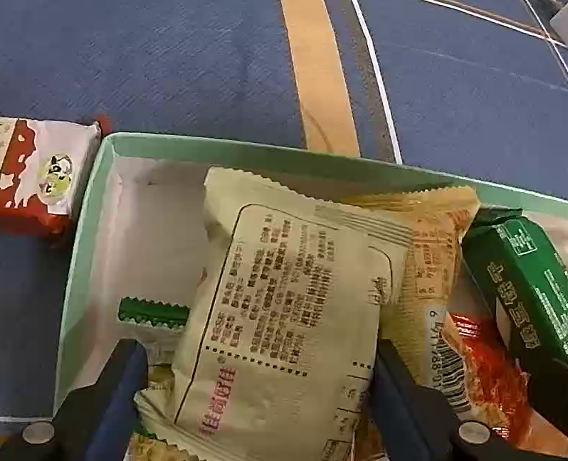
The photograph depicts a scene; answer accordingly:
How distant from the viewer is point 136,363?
104mm

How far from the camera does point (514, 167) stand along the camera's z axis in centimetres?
22.0

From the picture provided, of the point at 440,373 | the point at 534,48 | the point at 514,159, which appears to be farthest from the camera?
the point at 534,48

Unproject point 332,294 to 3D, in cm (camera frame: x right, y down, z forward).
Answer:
(1.3, 1.7, 11.7)

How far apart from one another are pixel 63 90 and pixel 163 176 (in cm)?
6.9

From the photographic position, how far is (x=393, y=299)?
123 mm

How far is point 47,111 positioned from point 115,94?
0.031 metres

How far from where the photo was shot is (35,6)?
0.182 m

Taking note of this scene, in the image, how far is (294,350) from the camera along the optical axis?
10.9 cm

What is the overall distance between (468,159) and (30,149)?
0.659 feet

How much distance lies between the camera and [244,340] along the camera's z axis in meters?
0.108

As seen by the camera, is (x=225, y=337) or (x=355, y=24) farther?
(x=355, y=24)

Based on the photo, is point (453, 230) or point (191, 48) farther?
point (191, 48)

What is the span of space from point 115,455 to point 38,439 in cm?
1.9

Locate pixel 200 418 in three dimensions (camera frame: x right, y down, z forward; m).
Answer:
(-0.020, 0.047, 0.101)

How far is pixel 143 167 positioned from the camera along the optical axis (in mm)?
151

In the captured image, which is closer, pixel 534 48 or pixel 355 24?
pixel 355 24

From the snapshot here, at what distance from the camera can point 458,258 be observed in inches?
5.44

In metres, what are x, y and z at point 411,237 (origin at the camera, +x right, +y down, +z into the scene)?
(0.040, 0.002, 0.134)

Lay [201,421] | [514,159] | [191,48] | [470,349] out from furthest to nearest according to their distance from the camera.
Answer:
[514,159]
[191,48]
[470,349]
[201,421]

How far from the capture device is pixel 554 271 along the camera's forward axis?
0.162m

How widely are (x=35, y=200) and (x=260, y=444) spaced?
10.4 centimetres

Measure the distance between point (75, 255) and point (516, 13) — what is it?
36.4 cm
